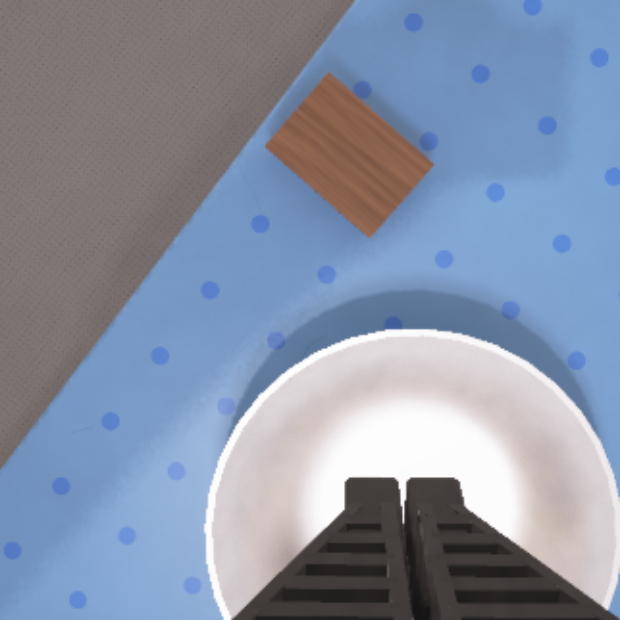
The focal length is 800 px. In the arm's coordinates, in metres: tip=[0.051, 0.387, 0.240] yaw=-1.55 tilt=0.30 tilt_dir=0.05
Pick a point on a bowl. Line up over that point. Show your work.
Bowl: at (403, 434)
Going straight down, the gripper lands at: (364, 315)
Gap right in the image ~ 0.020 m
Gap up in the image ~ -0.060 m
Image right, in the arm's axes = (cos(yaw), sin(yaw)) = (cos(-1.55), sin(-1.55)) = (0.021, -1.000)
Image up, in the arm's axes = (-sin(yaw), cos(yaw)) = (1.000, 0.021)
Move = gap right * image right + gap up * image up = 0.020 * (0.021, -1.000) + (-0.060) * (1.000, 0.021) = (-0.060, -0.021) m
Goal = tip + move = (0.051, 0.387) + (-0.060, -0.021) = (-0.009, 0.366) m
Distance to move = sqrt((-0.060)**2 + (-0.021)**2) = 0.064 m
Lined up to begin with (within 0.02 m)? 0.064 >= 0.02, so no
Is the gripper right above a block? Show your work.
Block: at (349, 155)
Going straight down, the gripper lands at: (364, 315)
Gap right in the image ~ -0.008 m
Gap up in the image ~ 0.080 m
Image right, in the arm's axes = (cos(yaw), sin(yaw)) = (cos(-1.55), sin(-1.55)) = (0.021, -1.000)
Image up, in the arm's axes = (-sin(yaw), cos(yaw)) = (1.000, 0.021)
Move = gap right * image right + gap up * image up = -0.008 * (0.021, -1.000) + 0.080 * (1.000, 0.021) = (0.080, 0.010) m
Goal = tip + move = (0.051, 0.387) + (0.080, 0.010) = (0.131, 0.397) m
Distance to move = sqrt(0.080**2 + 0.010**2) = 0.081 m
Lined up (within 0.02 m)? 0.081 >= 0.02, so no
